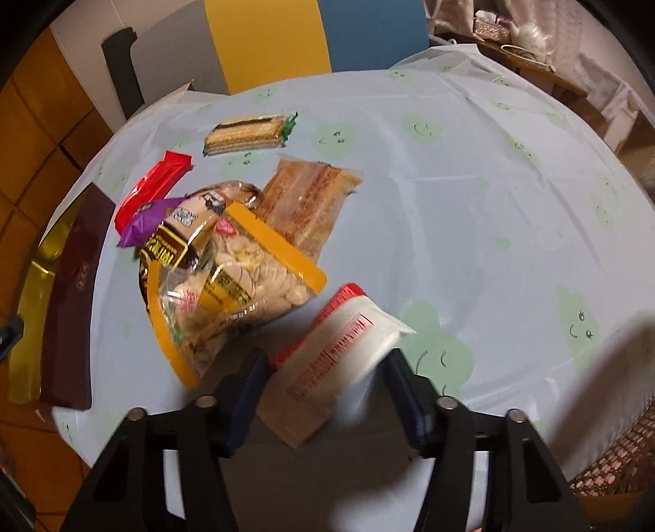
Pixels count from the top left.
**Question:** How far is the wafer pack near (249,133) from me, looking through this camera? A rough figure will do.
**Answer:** 219 millimetres

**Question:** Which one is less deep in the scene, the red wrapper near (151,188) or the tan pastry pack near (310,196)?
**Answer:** The tan pastry pack

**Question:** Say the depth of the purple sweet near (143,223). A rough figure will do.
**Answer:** 162 millimetres

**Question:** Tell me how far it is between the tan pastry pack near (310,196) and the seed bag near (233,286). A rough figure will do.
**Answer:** 76 millimetres

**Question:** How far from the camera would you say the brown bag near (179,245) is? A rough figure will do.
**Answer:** 146 millimetres

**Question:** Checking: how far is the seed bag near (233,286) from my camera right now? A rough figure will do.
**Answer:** 129 millimetres

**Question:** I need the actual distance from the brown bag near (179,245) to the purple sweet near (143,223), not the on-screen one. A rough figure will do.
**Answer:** 59 millimetres

